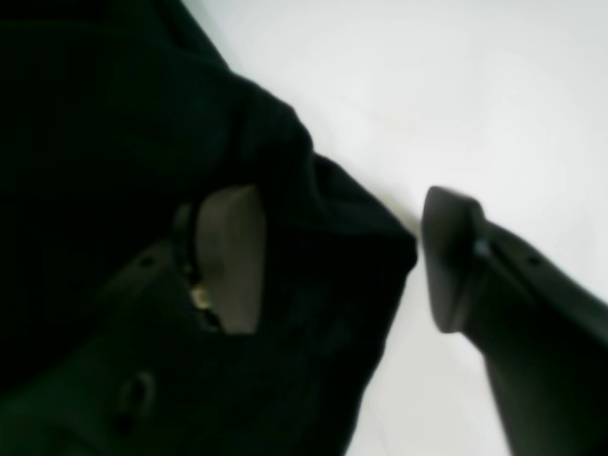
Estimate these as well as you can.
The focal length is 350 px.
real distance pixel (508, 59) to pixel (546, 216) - 7 cm
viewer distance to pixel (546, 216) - 12 cm
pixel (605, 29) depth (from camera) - 13 cm
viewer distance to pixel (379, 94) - 14 cm
